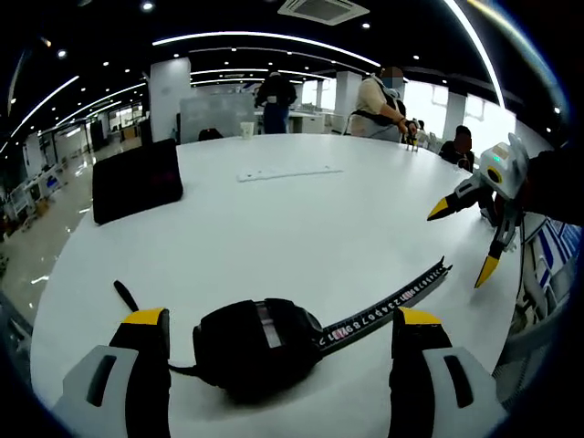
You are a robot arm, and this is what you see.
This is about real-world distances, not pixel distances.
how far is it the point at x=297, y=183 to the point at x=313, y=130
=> approximately 314.6 centimeters
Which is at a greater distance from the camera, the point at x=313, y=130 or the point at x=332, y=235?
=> the point at x=313, y=130
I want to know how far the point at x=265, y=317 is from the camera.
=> approximately 9.4 centimeters
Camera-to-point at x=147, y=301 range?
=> approximately 17.0 centimeters
